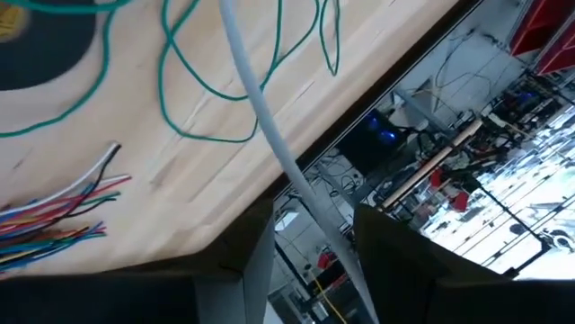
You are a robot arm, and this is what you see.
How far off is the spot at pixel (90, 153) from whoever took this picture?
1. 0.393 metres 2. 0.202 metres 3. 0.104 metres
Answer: 2
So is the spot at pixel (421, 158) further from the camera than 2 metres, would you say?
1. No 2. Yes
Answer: 2
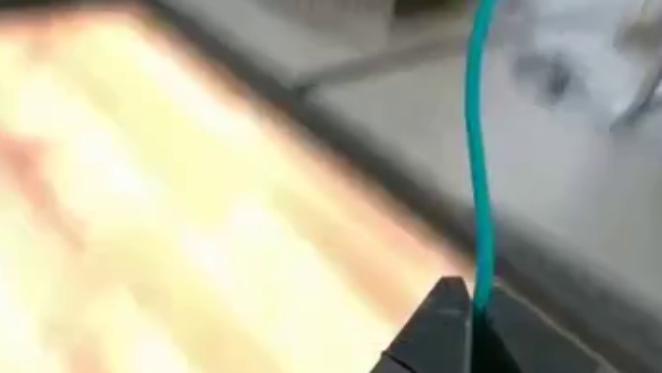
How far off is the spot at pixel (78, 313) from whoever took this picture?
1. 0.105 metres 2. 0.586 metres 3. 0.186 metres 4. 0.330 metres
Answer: 4
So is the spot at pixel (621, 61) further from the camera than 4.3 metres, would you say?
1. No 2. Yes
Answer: 1
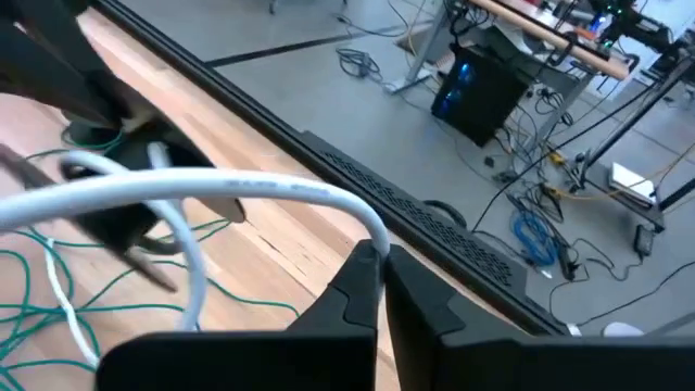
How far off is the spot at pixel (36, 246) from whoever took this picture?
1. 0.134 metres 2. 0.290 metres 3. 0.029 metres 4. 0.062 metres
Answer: 2
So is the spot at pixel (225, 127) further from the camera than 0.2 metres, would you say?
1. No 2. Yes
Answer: 2
